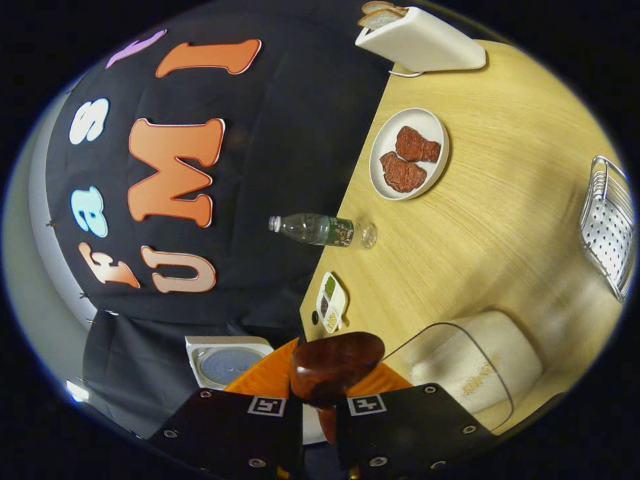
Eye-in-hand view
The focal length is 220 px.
distance the wooden spoon at pixel (336, 367) to the spot at (473, 251): 0.248m
depth reading for the spot at (230, 142): 0.488m
depth to the wooden spoon at pixel (336, 367): 0.074m
nearer of the spot at (221, 301) and the spot at (235, 211): the spot at (235, 211)
the spot at (345, 221) observed depth: 0.419m
distance the spot at (409, 277) to the spot at (221, 301): 0.924m
nearer to lens (the spot at (165, 290) / the spot at (473, 251)): the spot at (473, 251)
